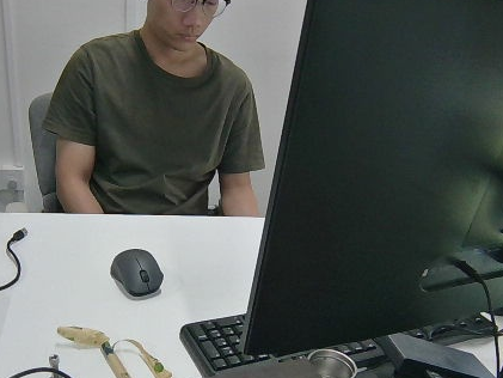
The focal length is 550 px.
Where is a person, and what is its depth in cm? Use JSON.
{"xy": [158, 121], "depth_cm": 126.3}
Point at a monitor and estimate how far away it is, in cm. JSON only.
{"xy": [439, 166], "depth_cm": 45.8}
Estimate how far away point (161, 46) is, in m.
1.235
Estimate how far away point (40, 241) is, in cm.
93.1
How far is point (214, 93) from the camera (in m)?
1.291
